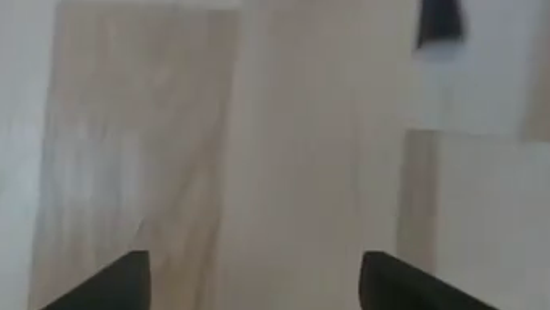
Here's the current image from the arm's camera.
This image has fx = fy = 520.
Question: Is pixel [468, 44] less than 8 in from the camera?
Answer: Yep.

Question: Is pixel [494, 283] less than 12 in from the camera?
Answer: Yep.

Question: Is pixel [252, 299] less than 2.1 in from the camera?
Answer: Nope.

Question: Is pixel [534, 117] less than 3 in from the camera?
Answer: Nope.

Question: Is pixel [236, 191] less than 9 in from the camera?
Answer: Yep.

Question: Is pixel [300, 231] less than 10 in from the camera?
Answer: Yep.

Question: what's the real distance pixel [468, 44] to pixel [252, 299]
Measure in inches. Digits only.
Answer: 3.3

